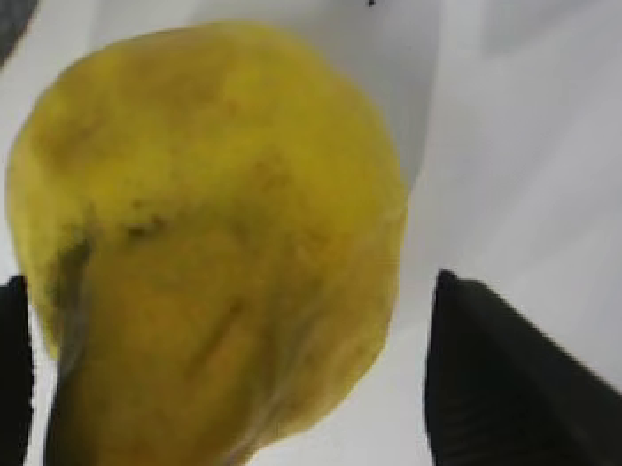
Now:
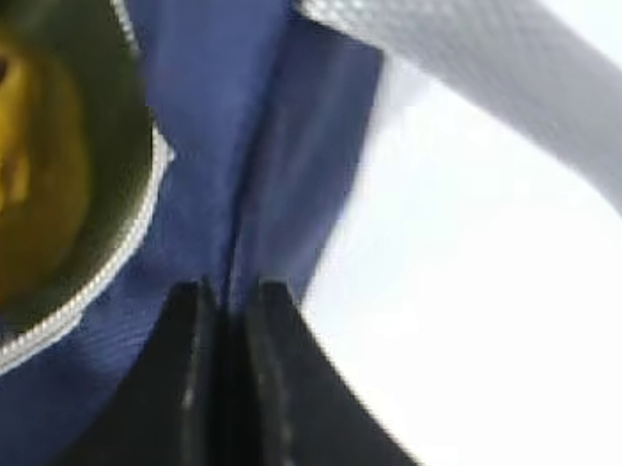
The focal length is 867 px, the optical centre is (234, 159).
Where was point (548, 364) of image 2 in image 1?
out of view
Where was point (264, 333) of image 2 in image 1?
on the gripper
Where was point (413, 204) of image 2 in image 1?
out of view
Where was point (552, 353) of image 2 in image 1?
out of view
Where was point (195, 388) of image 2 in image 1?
on the gripper
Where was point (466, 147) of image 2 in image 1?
out of view
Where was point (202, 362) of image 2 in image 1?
on the gripper
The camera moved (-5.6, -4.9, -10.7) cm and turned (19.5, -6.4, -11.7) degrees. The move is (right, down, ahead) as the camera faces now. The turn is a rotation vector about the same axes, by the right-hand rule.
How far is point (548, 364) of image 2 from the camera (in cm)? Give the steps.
In image 1: out of view, so can't triangulate
Estimated depth ≈ 28.1 cm
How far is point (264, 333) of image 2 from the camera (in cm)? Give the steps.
In image 1: it moves with the camera, so can't triangulate
Estimated depth ≈ 10.0 cm
